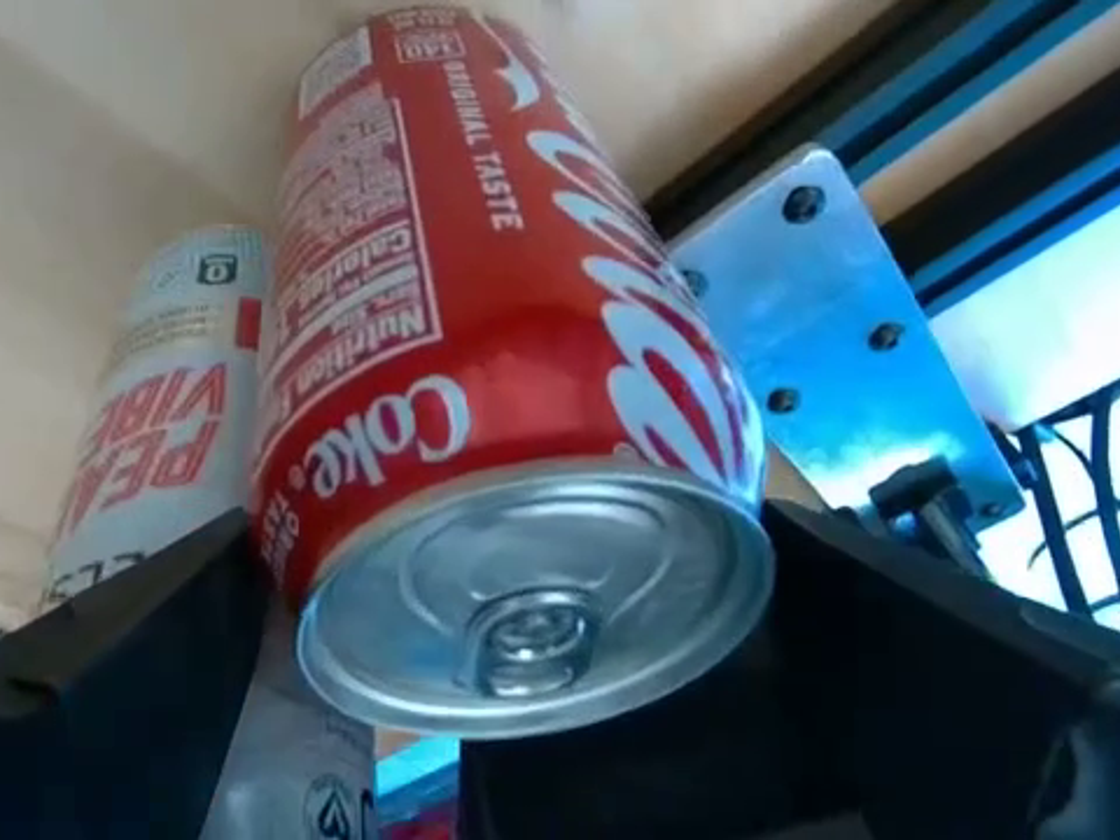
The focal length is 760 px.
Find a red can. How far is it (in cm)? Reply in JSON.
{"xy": [512, 439], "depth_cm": 7.6}
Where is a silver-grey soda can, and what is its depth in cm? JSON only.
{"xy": [159, 474], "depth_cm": 13.0}
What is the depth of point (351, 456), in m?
0.081
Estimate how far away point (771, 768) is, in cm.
10.7
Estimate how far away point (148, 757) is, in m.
0.071
